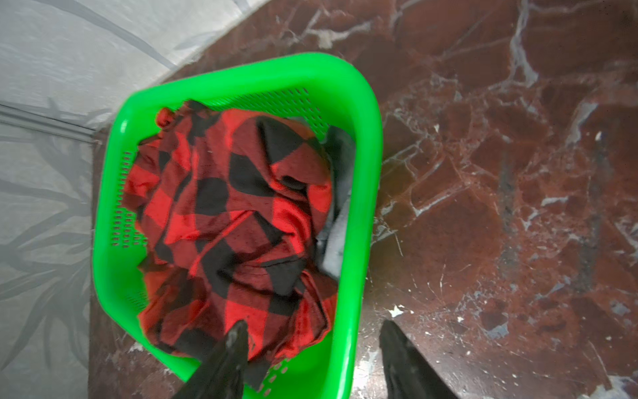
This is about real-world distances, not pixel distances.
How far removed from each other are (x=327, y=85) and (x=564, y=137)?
18.0 cm

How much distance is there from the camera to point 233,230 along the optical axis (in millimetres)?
224

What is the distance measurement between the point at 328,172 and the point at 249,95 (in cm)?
10.9

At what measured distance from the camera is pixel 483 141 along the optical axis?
197 millimetres

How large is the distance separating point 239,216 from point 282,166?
0.10 meters

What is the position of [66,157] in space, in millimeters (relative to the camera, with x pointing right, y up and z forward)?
(-676, 105, 580)

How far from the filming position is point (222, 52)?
361mm

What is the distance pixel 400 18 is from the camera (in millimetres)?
237

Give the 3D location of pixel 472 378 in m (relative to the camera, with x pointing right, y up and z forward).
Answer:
(0.125, -0.136, 0.187)

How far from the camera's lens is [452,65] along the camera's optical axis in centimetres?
21.2

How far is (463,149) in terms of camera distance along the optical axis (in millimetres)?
203

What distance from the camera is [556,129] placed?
0.584 feet

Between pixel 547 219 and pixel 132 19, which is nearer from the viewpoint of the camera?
pixel 547 219

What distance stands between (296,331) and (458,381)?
0.461ft

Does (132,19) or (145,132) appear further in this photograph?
(132,19)

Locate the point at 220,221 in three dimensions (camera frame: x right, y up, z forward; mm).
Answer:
(-106, -22, 236)

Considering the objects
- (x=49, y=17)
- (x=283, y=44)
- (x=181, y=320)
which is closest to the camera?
(x=181, y=320)

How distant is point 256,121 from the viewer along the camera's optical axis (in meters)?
0.15

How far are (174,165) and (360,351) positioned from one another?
291 mm

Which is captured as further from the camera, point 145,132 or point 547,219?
point 145,132

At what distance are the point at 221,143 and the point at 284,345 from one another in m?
0.16

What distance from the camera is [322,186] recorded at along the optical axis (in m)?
0.17

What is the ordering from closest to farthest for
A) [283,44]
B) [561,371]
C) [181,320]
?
[561,371] → [181,320] → [283,44]
